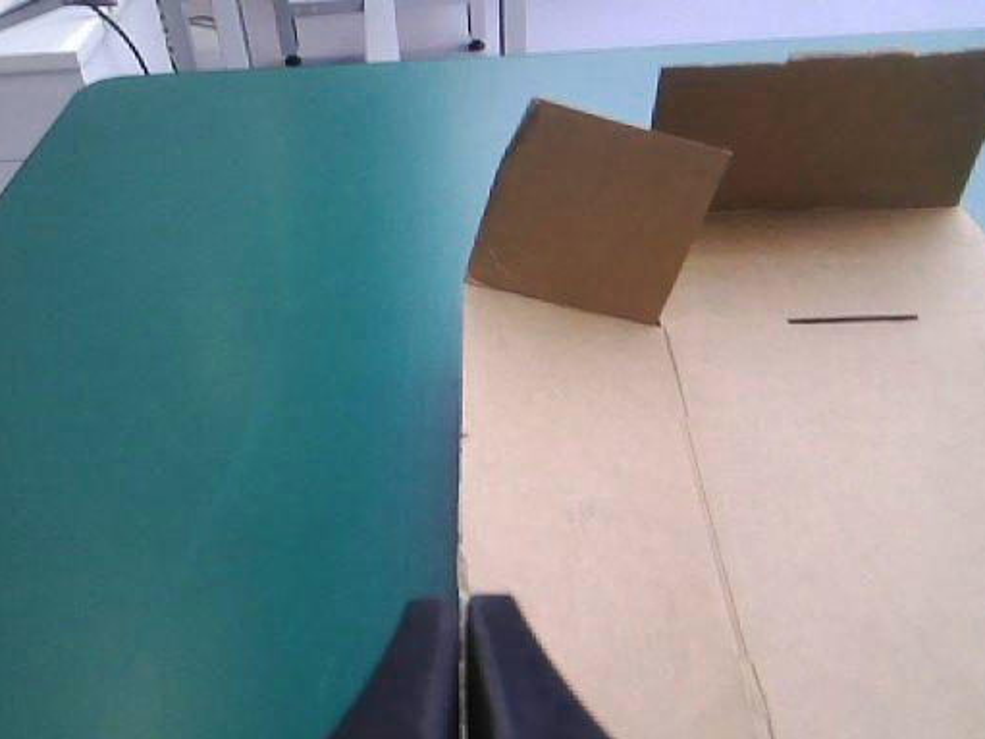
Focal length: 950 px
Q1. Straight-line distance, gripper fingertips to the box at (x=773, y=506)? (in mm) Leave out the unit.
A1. 278

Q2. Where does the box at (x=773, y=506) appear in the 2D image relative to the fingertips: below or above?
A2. above

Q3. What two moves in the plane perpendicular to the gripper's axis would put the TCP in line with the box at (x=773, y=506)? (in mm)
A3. right: 125 / down: 92

